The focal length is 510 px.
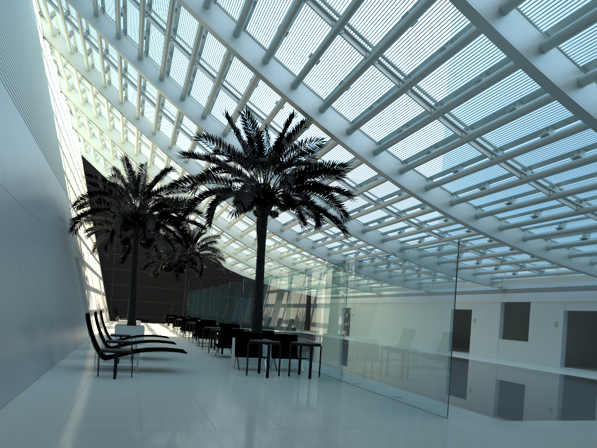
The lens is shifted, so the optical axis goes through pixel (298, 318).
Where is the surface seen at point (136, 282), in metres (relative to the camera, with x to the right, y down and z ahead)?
(-5.90, -1.33, 18.46)

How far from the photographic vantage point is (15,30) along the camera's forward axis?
44.7ft

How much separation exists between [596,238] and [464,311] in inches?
736

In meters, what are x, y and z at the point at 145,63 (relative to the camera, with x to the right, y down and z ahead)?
(-5.47, -9.11, 18.18)

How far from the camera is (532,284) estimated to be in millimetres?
21858

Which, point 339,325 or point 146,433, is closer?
point 146,433

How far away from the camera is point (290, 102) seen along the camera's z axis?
541 inches

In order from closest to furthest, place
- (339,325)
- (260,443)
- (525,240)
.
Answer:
1. (260,443)
2. (339,325)
3. (525,240)

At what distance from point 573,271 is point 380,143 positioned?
9.53 metres

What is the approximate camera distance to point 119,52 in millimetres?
17980

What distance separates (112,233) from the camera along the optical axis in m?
19.6

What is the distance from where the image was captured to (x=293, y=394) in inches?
347

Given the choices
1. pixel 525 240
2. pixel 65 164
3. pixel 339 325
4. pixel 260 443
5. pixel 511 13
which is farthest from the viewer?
pixel 65 164

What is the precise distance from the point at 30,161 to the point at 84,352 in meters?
5.03

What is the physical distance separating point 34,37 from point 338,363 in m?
17.1

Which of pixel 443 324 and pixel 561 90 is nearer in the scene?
pixel 443 324

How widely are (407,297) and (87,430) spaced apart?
5512 millimetres

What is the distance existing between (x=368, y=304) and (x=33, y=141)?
10.0m

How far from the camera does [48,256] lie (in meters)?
12.6

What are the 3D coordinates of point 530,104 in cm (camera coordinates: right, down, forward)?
(452, -417, 989)

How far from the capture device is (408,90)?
37.4ft

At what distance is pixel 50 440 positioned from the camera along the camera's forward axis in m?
4.97

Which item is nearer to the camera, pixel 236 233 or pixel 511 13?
pixel 511 13
